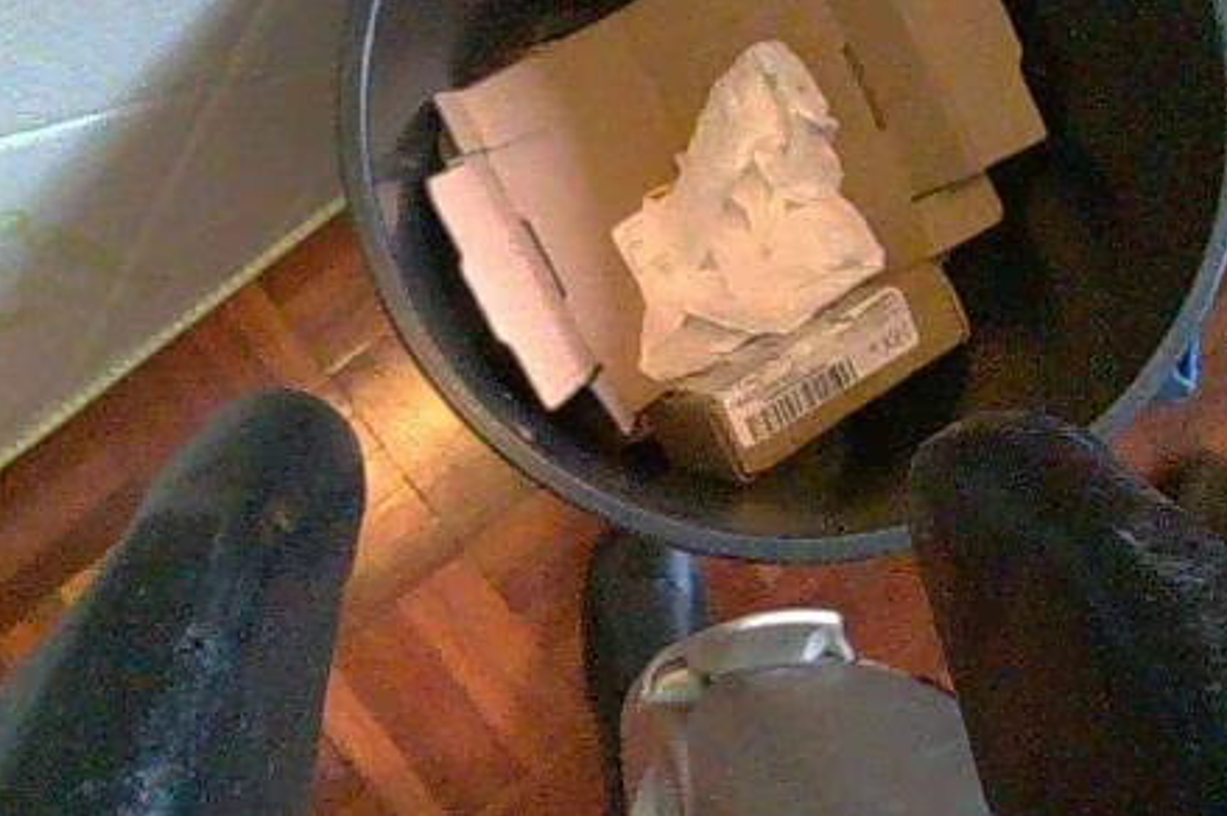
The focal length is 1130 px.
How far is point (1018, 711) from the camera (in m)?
0.083
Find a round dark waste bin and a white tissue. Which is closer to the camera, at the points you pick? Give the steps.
Round dark waste bin: pixel (1077, 275), depth ~ 40.7 cm
White tissue: pixel (736, 252), depth ~ 47.2 cm
Depths: 40.7 < 47.2
Closer to the camera: round dark waste bin
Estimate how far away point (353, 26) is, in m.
0.382
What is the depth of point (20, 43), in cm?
33.4
